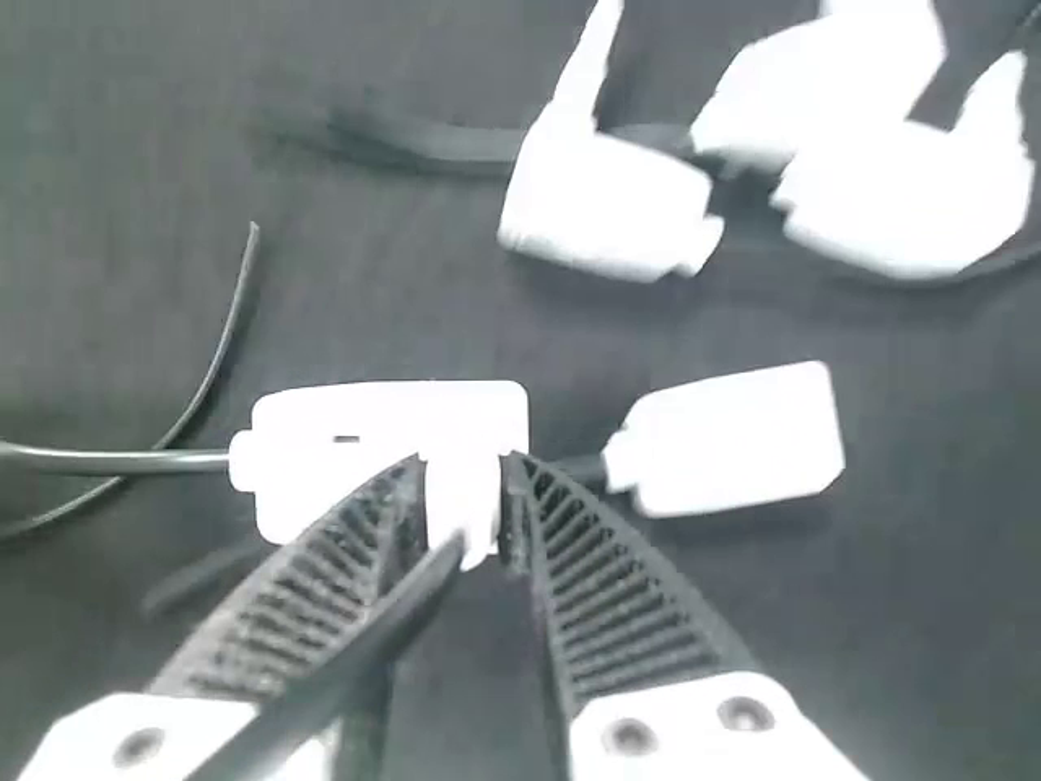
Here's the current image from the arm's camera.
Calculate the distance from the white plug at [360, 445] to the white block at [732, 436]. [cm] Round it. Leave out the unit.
10

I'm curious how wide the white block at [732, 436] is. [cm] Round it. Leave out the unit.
3

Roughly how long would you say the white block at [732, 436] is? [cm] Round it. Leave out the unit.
6

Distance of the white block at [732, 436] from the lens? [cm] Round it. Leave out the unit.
19

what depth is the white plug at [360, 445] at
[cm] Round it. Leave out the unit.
14

